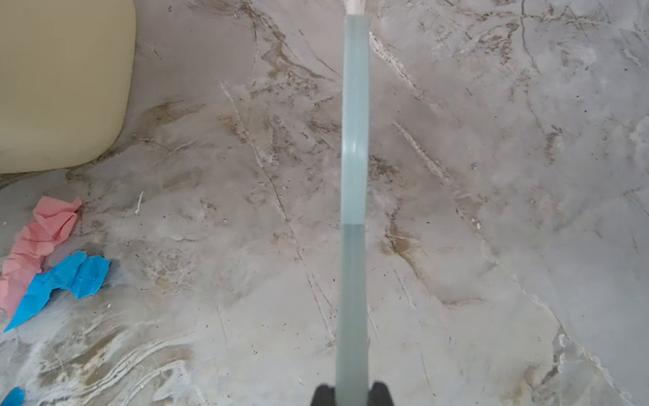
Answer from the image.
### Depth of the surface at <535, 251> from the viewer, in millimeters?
296

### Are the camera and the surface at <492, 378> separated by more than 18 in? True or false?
False.

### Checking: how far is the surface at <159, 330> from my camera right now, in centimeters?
31.0

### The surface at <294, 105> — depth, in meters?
0.345

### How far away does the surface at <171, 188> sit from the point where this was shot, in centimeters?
33.7

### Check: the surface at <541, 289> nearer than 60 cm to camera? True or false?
True.

